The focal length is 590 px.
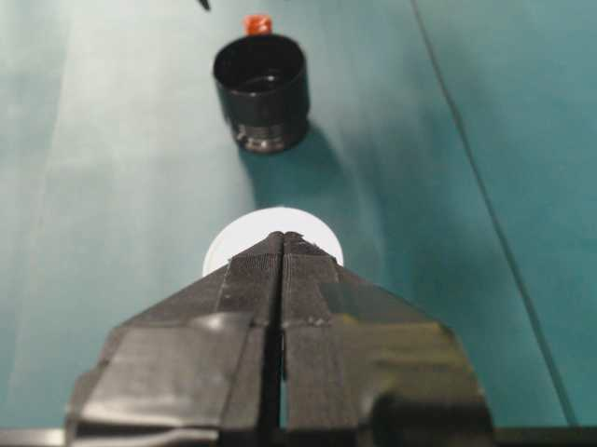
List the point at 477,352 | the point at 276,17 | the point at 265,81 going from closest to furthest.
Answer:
the point at 477,352, the point at 265,81, the point at 276,17

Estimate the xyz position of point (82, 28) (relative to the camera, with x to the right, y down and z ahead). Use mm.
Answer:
(-226, -222, 575)

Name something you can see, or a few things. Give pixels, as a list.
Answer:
- holder (261, 88)

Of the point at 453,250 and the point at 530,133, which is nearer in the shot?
the point at 453,250

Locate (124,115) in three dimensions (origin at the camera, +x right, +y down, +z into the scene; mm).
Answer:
(-159, -116, 497)

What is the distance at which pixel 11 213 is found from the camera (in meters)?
0.445

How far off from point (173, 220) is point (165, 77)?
0.165 meters

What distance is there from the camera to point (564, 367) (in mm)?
347

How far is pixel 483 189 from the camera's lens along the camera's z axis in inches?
16.77

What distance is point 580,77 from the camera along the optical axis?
48.3cm

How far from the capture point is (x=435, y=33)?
0.530 metres

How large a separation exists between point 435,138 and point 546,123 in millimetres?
89

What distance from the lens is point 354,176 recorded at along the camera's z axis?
17.41 inches

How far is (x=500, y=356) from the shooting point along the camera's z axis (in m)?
0.354

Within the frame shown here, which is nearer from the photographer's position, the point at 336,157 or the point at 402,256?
the point at 402,256

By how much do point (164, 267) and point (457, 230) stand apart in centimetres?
20.6

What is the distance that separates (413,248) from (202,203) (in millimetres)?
159

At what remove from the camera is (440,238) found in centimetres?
40.5
